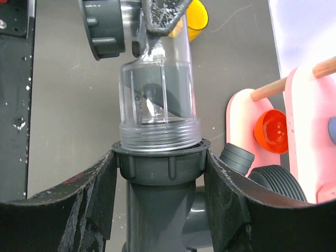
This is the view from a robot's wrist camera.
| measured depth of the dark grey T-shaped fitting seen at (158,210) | 13.2 centimeters |
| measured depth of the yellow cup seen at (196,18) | 47.9 centimeters |
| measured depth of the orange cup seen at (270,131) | 52.9 centimeters |
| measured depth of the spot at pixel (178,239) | 13.7 centimeters |
